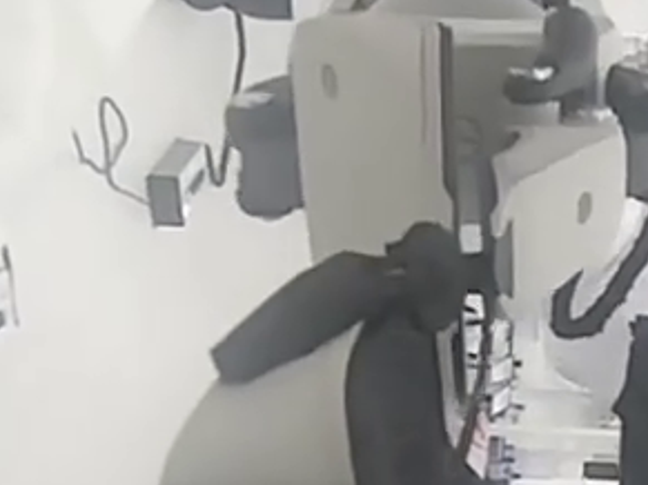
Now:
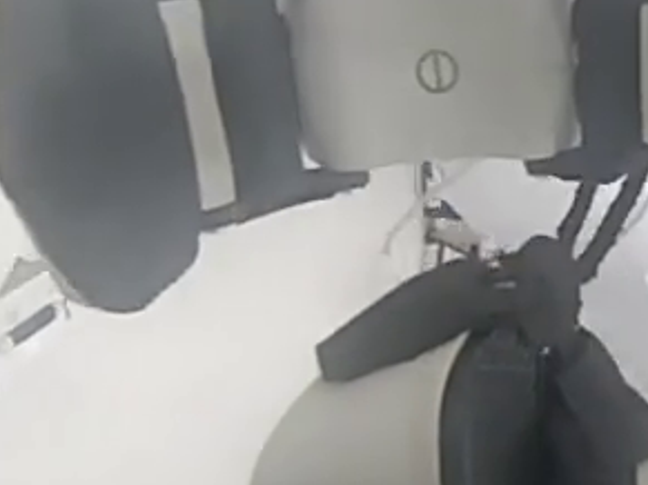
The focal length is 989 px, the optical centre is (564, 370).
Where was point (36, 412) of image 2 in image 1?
out of view
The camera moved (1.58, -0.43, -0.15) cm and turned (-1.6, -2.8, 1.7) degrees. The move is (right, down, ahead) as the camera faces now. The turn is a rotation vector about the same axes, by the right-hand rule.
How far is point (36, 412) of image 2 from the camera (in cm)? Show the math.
Match in image 1: out of view, so can't triangulate
Depth by eye ~ 161.9 cm
